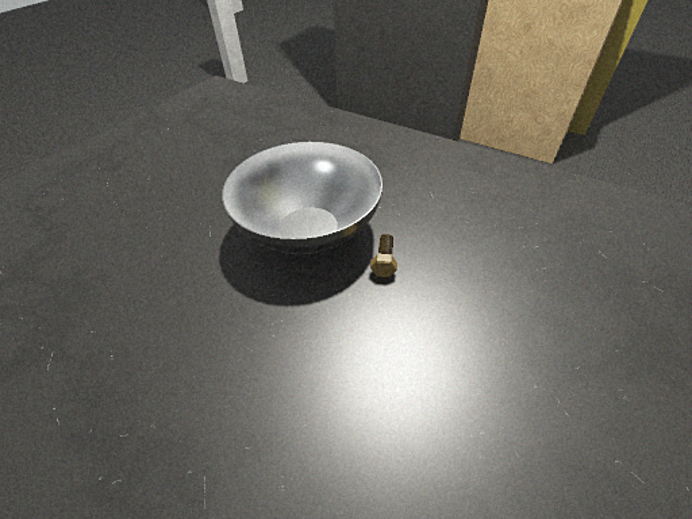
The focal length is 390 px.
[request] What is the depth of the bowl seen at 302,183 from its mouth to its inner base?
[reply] 64 mm
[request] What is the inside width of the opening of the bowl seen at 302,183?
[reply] 173 mm
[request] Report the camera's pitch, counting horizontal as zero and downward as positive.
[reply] 47 degrees
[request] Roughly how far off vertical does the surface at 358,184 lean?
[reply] 37 degrees
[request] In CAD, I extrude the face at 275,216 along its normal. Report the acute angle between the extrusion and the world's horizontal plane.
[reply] 59 degrees
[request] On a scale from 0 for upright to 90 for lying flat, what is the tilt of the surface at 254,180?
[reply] 30 degrees
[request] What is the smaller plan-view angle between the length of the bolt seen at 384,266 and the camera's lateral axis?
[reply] 82 degrees
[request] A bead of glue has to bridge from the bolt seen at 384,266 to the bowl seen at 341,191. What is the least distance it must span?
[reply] 24 mm
